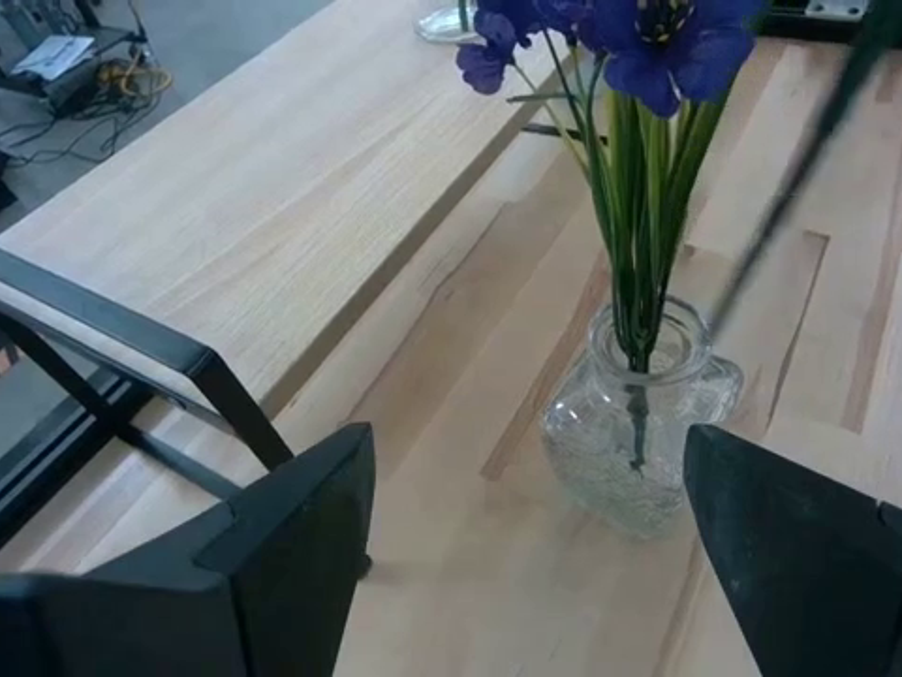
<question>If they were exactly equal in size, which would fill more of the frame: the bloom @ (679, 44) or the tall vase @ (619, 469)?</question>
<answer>the bloom</answer>
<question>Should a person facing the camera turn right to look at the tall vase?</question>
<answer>no</answer>
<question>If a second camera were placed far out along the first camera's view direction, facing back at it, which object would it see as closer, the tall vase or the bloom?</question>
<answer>the tall vase</answer>
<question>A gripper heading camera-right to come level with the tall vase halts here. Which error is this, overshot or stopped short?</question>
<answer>stopped short</answer>
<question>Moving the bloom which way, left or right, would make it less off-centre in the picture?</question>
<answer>left</answer>
